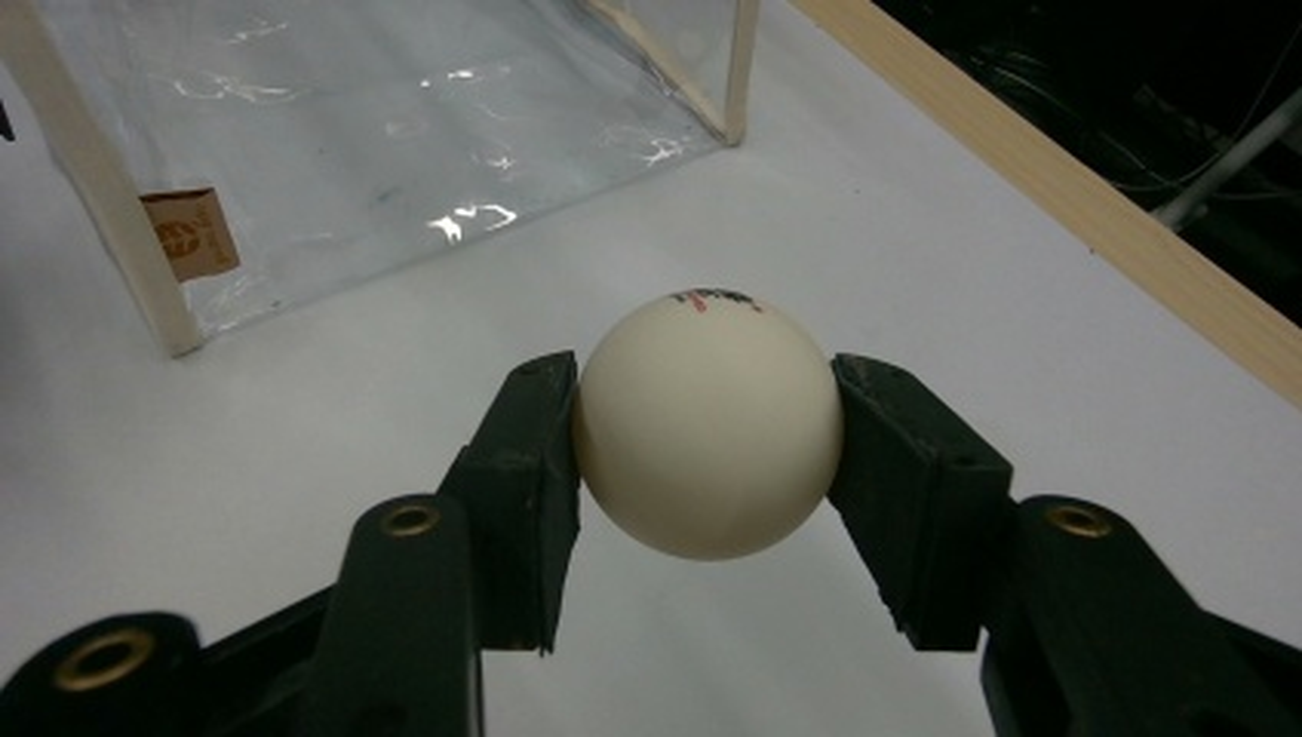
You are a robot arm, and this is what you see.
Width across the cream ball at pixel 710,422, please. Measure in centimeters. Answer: 3.3 cm
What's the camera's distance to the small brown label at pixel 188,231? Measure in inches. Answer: 7.4 in
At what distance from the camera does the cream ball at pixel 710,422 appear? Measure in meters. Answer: 0.072 m
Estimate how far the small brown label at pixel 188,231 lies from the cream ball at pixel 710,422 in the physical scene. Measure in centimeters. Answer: 18.6 cm
